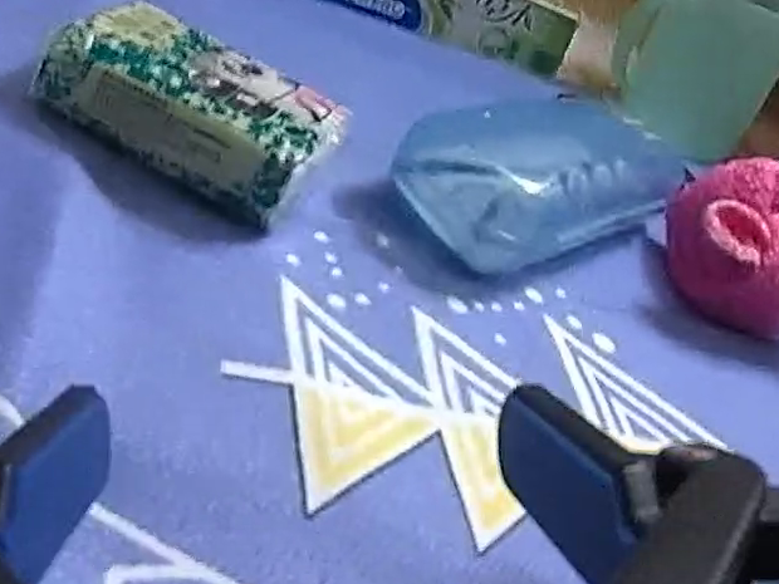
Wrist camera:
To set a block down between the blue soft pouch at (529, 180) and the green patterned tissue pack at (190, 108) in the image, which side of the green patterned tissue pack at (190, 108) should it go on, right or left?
right
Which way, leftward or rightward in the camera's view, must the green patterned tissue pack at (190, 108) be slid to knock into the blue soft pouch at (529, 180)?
rightward
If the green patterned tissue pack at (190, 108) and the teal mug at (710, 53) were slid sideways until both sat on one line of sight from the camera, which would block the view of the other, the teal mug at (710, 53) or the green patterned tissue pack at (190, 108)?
the green patterned tissue pack
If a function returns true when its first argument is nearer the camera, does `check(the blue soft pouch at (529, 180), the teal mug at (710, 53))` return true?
yes
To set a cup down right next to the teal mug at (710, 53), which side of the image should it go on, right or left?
right
